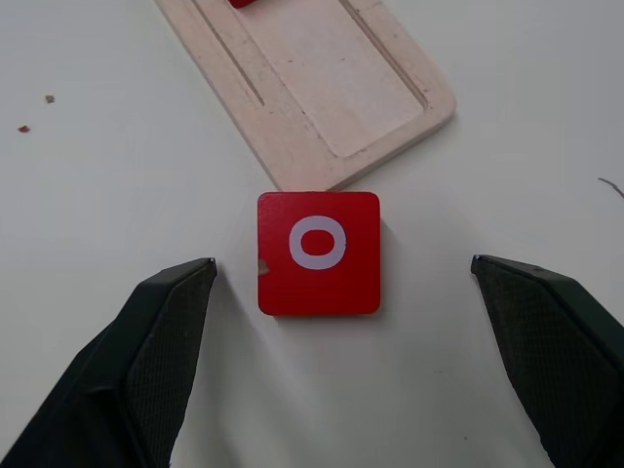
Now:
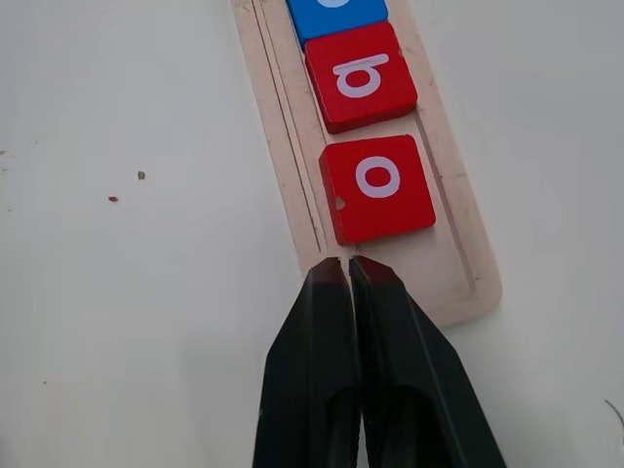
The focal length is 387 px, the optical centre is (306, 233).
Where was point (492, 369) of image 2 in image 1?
[486, 189]
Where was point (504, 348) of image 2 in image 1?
[490, 166]
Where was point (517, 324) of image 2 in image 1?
[493, 139]
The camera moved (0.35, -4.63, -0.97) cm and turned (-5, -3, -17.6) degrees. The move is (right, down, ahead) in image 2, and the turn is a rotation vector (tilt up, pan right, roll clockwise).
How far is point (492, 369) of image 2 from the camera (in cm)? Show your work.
Same point in image 1: (486, 189)
Lens distortion: small
With the camera's turn undone = (486, 189) rotated by (5, 3, 17.6) degrees = (523, 215)
Disparity in y = 215 - 369 = -154 px
Pixels from centre = 215 - 233 = -18 px
Depth = (focal length * move down - pixels from centre * move ahead) / disparity = (387 * (-4.63) - (-18) * (-0.97)) / (-154) = (-1791.81 - 17.46) / (-154) = -1809.27 / (-154) = 11.7 cm
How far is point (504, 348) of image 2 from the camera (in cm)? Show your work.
Same point in image 1: (490, 166)
Lens distortion: small
With the camera's turn undone = (490, 166) rotated by (5, 3, 17.6) degrees = (535, 194)
Disparity in y = 194 - 348 = -154 px
Pixels from centre = 194 - 233 = -39 px
Depth = (focal length * move down - pixels from centre * move ahead) / disparity = (387 * (-4.63) - (-39) * (-0.97)) / (-154) = (-1791.81 - 37.83) / (-154) = -1829.64 / (-154) = 11.9 cm
